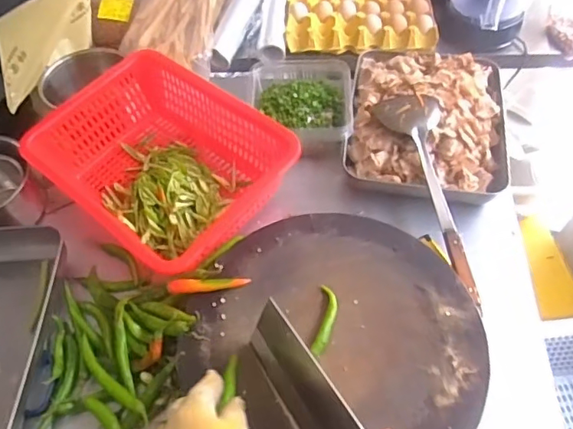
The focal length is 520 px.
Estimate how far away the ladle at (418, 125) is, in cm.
71.9
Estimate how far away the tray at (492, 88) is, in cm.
82.3
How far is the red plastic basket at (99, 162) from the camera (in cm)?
74.4
